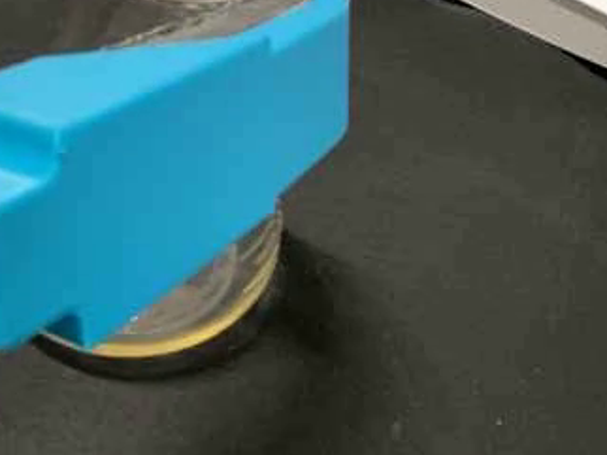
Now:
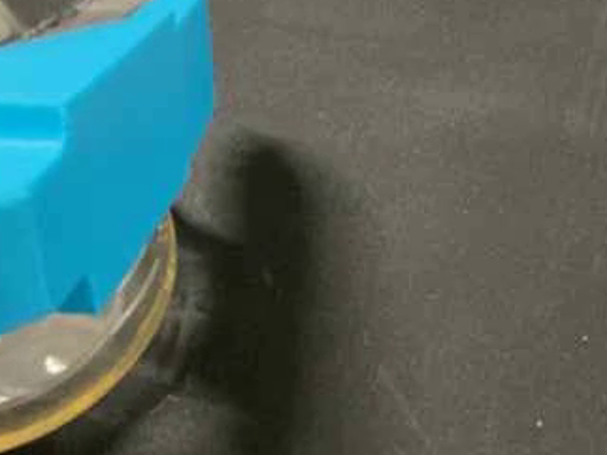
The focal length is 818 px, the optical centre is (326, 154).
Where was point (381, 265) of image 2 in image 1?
[402, 283]
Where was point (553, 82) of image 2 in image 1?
[540, 177]
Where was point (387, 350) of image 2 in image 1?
[400, 346]
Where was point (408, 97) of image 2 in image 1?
[434, 159]
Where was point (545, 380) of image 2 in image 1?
[506, 394]
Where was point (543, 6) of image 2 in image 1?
[541, 115]
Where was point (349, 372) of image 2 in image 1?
[372, 356]
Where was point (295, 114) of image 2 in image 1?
[348, 149]
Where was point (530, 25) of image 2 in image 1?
[530, 128]
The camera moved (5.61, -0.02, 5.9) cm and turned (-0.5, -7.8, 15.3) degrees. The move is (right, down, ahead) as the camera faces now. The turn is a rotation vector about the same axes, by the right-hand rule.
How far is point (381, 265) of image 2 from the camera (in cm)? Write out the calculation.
In image 1: (402, 283)
Lens distortion: small
Corrected for the turn = (402, 283) rotated by (0.5, 7.8, -15.3) degrees = (547, 239)
Parallax in x = 547 − 381 = 166 px
Pixels from centre = 547 − 326 = 221 px
Depth = (focal length × move right − pixels from centre × move ahead) / parallax = (818 × 5.61 − 221 × 5.9) / 166 = (4588.98 − 1303.9) / 166 = 3285.08 / 166 = 19.8 cm
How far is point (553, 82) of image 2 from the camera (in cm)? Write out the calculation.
In image 1: (540, 177)
Lens distortion: small
Corrected for the turn = (540, 177) rotated by (0.5, 7.8, -15.3) degrees = (660, 96)
Parallax in x = 660 − 553 = 107 px
Pixels from centre = 660 − 326 = 334 px
Depth = (focal length × move right − pixels from centre × move ahead) / parallax = (818 × 5.61 − 334 × 5.9) / 107 = (4588.98 − 1970.6) / 107 = 2618.38 / 107 = 24.5 cm
